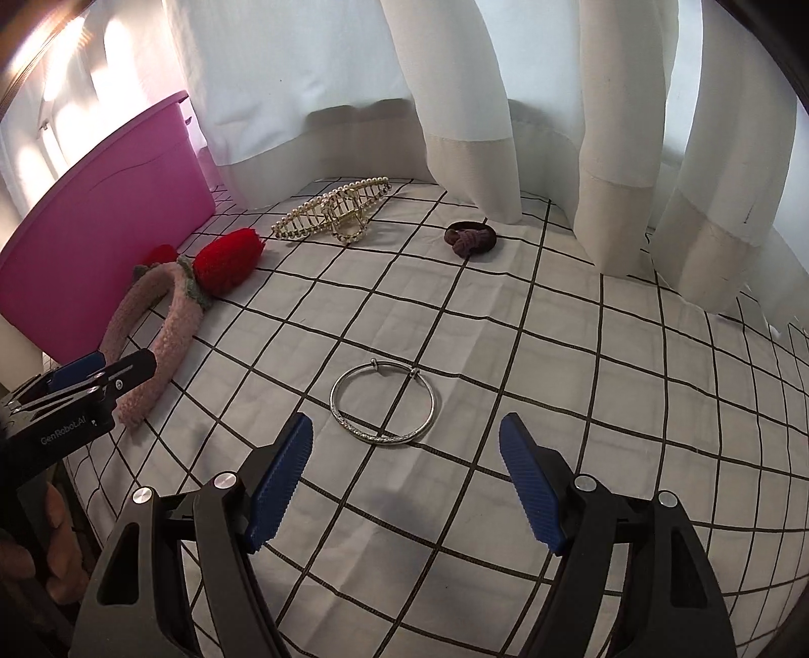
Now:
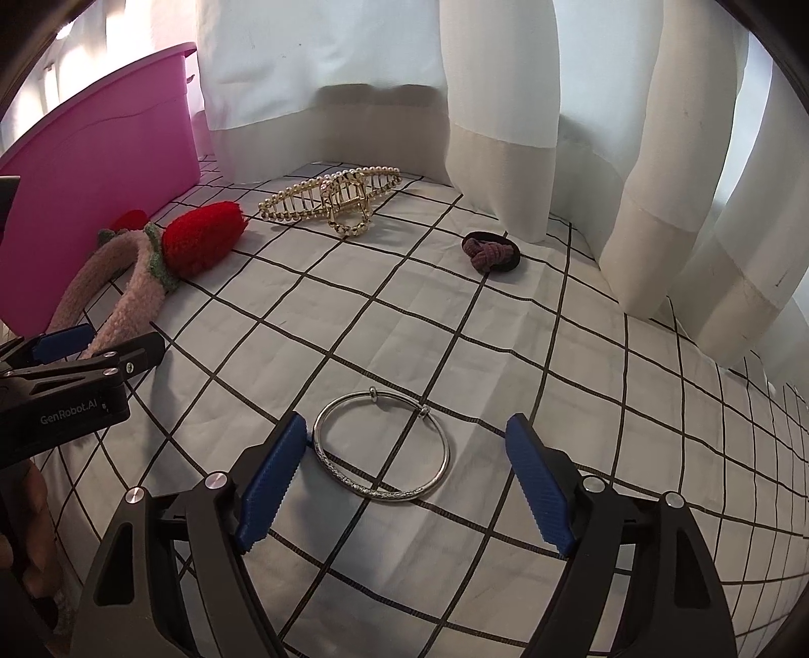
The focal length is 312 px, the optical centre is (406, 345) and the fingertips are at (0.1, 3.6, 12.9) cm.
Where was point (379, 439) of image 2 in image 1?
[381, 397]
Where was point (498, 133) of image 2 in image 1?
[459, 135]
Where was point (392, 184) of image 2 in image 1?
[383, 192]
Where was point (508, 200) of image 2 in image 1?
[481, 190]
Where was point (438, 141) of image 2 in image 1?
[418, 146]
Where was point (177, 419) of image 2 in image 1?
[224, 406]
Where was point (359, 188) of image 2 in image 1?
[353, 201]
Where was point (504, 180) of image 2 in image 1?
[474, 173]
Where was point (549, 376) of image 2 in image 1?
[523, 334]
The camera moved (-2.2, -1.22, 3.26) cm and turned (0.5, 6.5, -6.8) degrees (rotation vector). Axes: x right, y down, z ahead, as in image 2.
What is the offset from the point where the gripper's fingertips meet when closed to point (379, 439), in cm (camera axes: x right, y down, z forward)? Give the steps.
Match in image 1: (381, 397)
Lens distortion: small
Without the rotation = (381, 397) rotated by (-0.5, -6.5, 6.8) degrees = (339, 395)
Parallax in y = 395 - 439 = -44 px
Pixels from centre = 395 - 345 = 50 px
Depth = (focal length * move down - pixels from centre * move ahead) / parallax = (312 * (-1.22) - 50 * 3.26) / (-44) = (-380.64 - 163) / (-44) = -543.64 / (-44) = 12.4 cm
Right of the camera: about -1.1 cm
Down from the camera: about 3.9 cm
Offset = (right, down, depth) - fingertips = (-1.1, 3.9, 12.4) - (0.1, 3.6, 12.9) = (-1.2, 0.3, -0.5) cm
Between the fingers? yes
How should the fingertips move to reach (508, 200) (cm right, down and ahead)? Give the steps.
Match in image 1: (481, 190)
Lens distortion: noticeable, but triangulation still works here
Without the rotation = (481, 190) rotated by (-0.5, -6.5, 6.8) degrees = (461, 205)
Parallax in x = 461 - 508 = -47 px
Pixels from centre = 461 - 406 = 55 px
Depth = (focal length * move right - pixels from centre * move ahead) / parallax = (312 * (-2.2) - 55 * 3.26) / (-47) = (-686.4 - 179.3) / (-47) = -865.7 / (-47) = 18.4 cm
Right of the camera: about 6.8 cm
Down from the camera: about -9.7 cm
Offset = (right, down, depth) - fingertips = (6.8, -9.7, 18.4) - (0.1, 3.6, 12.9) = (6.7, -13.3, 5.5) cm
Between the fingers? no
